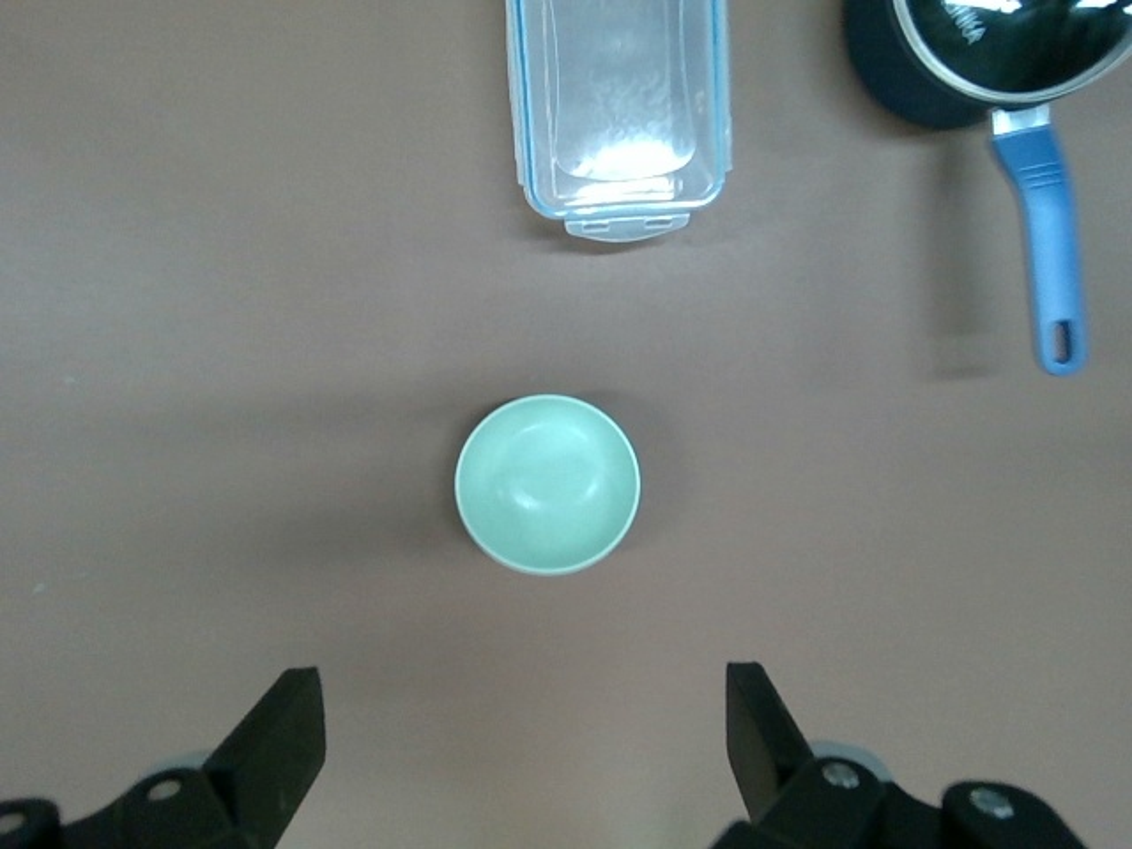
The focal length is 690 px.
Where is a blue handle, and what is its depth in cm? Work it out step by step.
Location: (1028, 151)
Opposite edges: (1025, 127), (1073, 372)
Span in the image = sqrt((1073 - 1025)^2 + (372 - 127)^2) = 250 px
True span: about 16.1 cm
Depth = focal length * true span / span in the image = 690 * 16.1 / 250 = 44.4 cm
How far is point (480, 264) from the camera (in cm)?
51.5
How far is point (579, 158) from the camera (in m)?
0.46
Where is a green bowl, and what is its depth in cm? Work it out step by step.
Location: (549, 476)
Opposite edges: (455, 484), (639, 484)
Span in the image = 639 - 455 = 184 px
True span: about 13.9 cm
Depth = focal length * true span / span in the image = 690 * 13.9 / 184 = 52.1 cm
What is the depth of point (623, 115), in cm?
45.1
